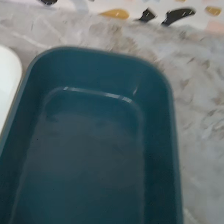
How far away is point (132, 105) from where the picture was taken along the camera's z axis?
1.097ft

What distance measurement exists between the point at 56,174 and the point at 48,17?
272 mm

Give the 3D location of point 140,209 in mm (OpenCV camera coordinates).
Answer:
(26, 95, 273)

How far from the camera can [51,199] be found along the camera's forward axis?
0.257 metres

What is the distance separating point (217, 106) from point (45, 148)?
241mm

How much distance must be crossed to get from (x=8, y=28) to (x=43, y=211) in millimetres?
290

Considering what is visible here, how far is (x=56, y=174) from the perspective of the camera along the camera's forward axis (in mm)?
272

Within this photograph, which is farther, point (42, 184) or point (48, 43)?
point (48, 43)

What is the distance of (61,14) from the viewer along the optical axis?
430 mm

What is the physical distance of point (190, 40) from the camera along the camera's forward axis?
0.449 meters

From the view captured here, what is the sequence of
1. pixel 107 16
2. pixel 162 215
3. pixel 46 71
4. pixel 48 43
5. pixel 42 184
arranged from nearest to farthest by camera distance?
pixel 162 215 < pixel 42 184 < pixel 46 71 < pixel 48 43 < pixel 107 16

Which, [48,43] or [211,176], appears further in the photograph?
[48,43]

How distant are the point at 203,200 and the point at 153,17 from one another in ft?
0.988

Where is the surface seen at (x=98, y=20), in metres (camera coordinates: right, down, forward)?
(-0.028, -0.151, 0.440)

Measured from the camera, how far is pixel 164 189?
24.7 cm

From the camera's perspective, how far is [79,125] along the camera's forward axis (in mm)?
310

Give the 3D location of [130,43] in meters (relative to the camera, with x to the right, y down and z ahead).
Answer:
(0.024, -0.104, 0.414)

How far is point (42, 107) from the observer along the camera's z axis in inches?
12.12

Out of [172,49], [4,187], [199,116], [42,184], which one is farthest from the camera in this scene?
[172,49]

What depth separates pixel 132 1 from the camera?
0.450m

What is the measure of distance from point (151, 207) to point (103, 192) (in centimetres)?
5.0

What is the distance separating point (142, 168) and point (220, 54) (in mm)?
245

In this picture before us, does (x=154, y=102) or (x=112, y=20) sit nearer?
(x=154, y=102)
